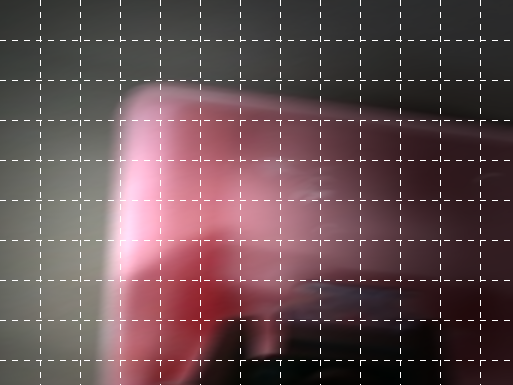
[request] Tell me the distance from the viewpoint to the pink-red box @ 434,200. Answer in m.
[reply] 0.209
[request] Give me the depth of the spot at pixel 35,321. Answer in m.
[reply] 0.247
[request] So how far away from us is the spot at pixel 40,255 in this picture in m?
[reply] 0.241
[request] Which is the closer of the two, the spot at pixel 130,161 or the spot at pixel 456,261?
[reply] spot at pixel 130,161
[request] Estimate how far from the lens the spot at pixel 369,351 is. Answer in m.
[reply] 0.155
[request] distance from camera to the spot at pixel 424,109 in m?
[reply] 0.205
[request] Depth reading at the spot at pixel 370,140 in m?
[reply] 0.208
